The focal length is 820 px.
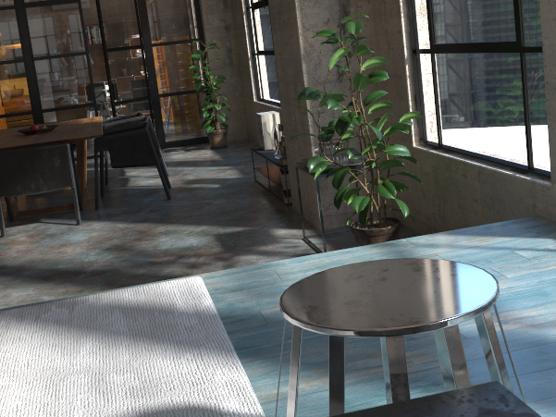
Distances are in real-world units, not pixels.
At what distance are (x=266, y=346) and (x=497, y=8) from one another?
243cm

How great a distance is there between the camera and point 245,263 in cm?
551

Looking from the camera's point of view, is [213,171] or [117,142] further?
[213,171]

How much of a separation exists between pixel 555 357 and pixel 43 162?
5815 millimetres

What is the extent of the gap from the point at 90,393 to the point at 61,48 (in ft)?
32.9

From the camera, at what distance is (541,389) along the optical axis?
2.24 metres

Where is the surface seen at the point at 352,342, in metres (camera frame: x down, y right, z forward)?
(0.44, 0.25, 2.72)

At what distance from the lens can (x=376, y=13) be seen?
589 centimetres

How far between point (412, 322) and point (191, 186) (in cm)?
739

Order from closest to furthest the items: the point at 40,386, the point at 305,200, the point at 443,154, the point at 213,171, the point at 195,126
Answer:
the point at 40,386 → the point at 443,154 → the point at 305,200 → the point at 213,171 → the point at 195,126

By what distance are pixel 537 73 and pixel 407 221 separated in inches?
84.7

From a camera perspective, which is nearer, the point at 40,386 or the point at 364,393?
the point at 364,393

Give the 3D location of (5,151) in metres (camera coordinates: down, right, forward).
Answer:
(-0.56, -2.67, 8.02)

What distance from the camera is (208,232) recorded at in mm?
6552

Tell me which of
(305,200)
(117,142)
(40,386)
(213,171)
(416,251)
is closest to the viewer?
(40,386)

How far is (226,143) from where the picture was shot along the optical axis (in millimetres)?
11659

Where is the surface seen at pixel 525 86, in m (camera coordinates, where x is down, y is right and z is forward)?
(-0.62, 1.25, 4.10)

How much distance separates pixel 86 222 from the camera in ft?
24.7

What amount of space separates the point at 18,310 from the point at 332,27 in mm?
3343

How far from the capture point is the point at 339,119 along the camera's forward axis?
15.8 ft

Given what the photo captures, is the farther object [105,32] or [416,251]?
[105,32]

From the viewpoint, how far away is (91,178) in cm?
1019

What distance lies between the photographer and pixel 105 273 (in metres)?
5.71
